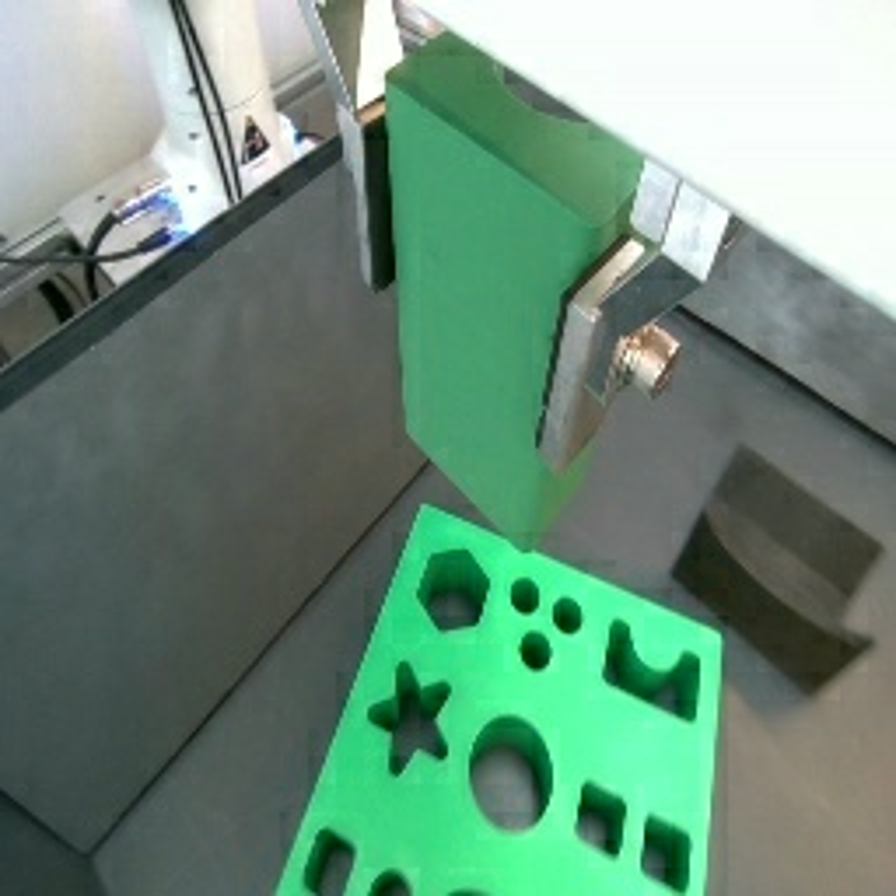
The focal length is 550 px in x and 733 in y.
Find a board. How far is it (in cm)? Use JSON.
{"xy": [526, 719], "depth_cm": 35.7}
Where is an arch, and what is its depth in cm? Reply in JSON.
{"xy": [477, 299], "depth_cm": 14.9}
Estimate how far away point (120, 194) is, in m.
0.69
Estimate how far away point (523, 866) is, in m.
0.32
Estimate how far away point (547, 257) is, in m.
0.13
